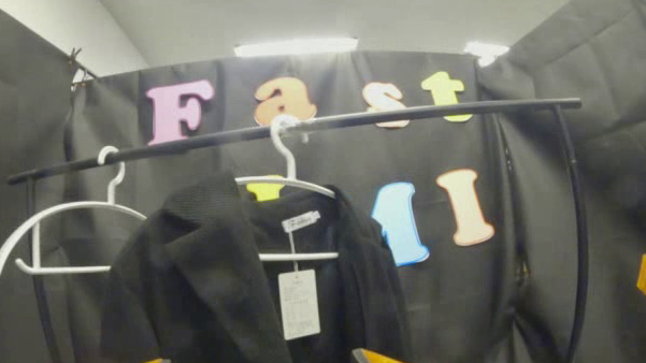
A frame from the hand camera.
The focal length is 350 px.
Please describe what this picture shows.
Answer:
A dark garment with a paper tag hangs beside an empty white hanger on a rail, in front of a black backdrop decorated with colourful letters.
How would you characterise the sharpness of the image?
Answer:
Somewhat soft and hazy
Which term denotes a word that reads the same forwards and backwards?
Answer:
Palindrome
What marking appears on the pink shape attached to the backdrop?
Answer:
The letter F
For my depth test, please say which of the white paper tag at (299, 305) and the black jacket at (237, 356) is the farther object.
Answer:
white paper tag
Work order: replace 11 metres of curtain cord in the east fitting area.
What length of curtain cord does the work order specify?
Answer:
11 metres
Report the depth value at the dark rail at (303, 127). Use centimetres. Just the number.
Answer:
43.7
